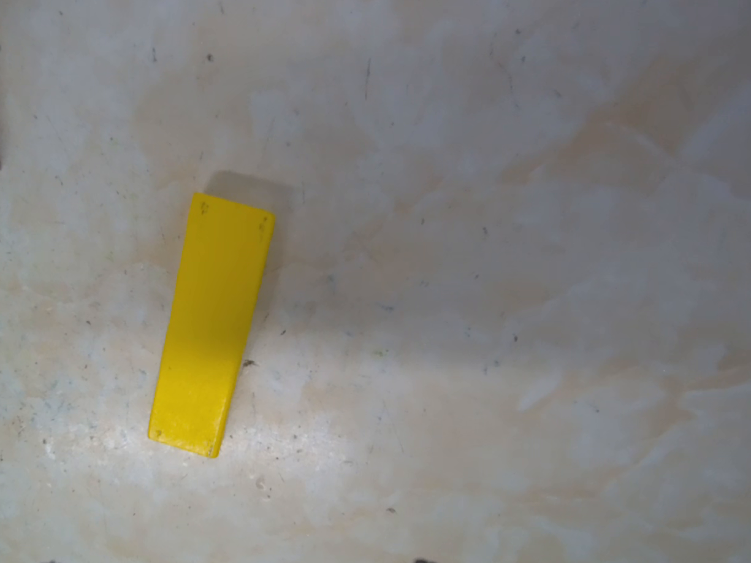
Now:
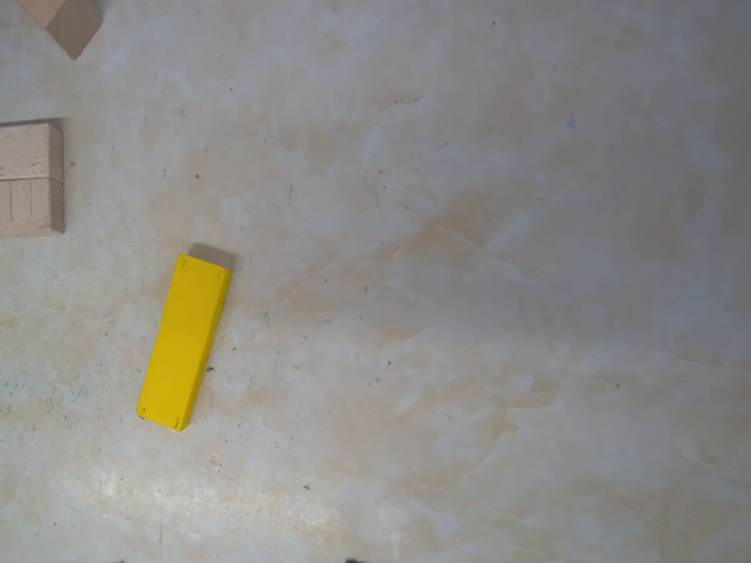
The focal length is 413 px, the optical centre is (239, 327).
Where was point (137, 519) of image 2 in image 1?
[159, 561]
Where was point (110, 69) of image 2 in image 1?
out of view
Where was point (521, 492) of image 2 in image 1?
[687, 498]
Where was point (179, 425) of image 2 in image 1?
[212, 443]
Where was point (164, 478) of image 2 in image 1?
[192, 510]
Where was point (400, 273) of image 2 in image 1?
[541, 204]
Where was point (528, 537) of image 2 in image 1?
[689, 551]
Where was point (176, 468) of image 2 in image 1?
[208, 496]
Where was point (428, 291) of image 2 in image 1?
[582, 228]
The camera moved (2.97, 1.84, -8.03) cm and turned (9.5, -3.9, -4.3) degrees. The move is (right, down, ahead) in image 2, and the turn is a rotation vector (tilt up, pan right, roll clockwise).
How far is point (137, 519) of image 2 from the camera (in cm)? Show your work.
In image 1: (159, 561)
Lens distortion: small, but non-square pixels can throw off triangulation
Depth by eye ≈ 25.6 cm
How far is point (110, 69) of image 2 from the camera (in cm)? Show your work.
In image 1: out of view, so can't triangulate
Depth by eye ≈ 24.5 cm
